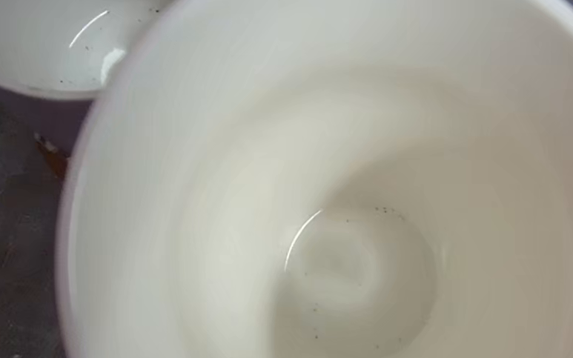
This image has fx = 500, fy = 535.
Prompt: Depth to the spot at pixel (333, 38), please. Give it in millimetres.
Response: Roughly 82 millimetres.

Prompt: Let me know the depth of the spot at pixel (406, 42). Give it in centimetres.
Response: The camera is 8.2 centimetres from the spot at pixel (406, 42).

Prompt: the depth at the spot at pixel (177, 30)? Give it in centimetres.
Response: Somewhere near 7.1 centimetres.

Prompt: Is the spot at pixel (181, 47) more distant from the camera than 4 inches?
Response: No

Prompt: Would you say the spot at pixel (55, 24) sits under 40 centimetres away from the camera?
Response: Yes

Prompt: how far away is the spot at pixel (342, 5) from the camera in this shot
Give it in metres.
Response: Estimated at 0.077 metres.

